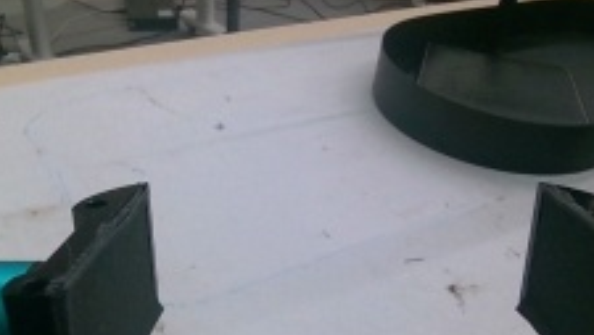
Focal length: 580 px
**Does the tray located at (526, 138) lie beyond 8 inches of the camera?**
yes

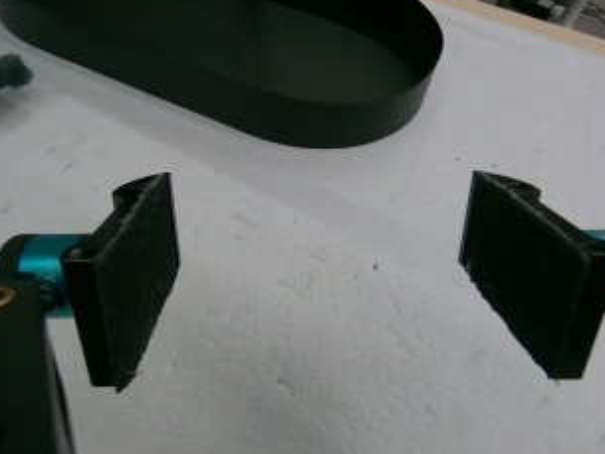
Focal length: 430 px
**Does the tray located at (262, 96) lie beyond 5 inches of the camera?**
yes

